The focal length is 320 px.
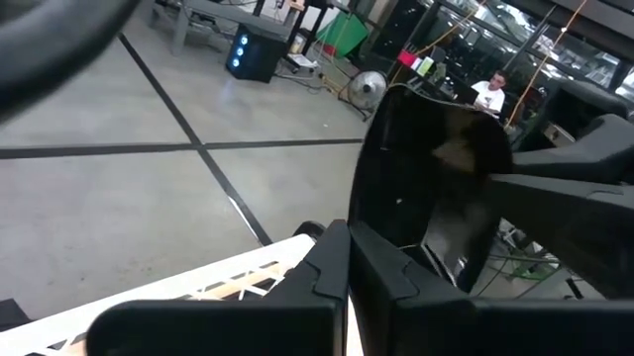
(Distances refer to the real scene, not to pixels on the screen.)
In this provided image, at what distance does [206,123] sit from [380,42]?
3340mm

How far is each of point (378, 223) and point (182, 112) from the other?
7.928 ft

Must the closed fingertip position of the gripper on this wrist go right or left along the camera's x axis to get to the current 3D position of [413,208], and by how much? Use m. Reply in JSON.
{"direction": "right", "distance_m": 0.033}

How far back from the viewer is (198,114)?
235.4 cm

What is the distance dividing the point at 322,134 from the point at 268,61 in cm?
94.9

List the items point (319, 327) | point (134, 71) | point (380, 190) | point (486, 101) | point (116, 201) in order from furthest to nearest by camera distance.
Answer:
point (486, 101)
point (134, 71)
point (116, 201)
point (380, 190)
point (319, 327)

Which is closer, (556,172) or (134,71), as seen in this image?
(556,172)

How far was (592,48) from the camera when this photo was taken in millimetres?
3317

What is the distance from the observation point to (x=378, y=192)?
5.28 inches

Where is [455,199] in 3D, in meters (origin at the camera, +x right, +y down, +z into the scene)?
(0.064, 0.008, 0.150)

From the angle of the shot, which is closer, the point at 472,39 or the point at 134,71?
the point at 134,71

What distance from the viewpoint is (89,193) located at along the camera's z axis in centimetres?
145.1

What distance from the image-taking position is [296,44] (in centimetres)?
404.2

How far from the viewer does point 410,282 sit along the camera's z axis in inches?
2.53

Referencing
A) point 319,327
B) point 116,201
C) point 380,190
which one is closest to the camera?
point 319,327

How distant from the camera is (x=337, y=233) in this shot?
0.092 meters

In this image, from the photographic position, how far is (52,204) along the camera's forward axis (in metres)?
1.333

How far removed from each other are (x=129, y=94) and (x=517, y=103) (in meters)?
3.606

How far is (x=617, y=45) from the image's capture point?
10.478ft

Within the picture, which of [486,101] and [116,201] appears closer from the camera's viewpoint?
[116,201]

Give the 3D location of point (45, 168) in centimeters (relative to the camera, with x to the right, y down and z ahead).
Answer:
(-124.6, -5.9, 144.4)

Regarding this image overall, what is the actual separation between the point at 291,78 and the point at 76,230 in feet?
9.801

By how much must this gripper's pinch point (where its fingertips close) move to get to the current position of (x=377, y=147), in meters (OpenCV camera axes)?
(0.013, -0.032, 0.017)

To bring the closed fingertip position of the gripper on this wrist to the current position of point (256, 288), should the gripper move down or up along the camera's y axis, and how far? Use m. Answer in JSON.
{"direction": "down", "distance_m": 0.089}

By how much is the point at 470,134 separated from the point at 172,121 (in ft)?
7.518

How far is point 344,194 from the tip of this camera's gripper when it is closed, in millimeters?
2337

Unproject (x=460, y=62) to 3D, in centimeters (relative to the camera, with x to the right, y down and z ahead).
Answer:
(179.4, -151.1, 405.0)
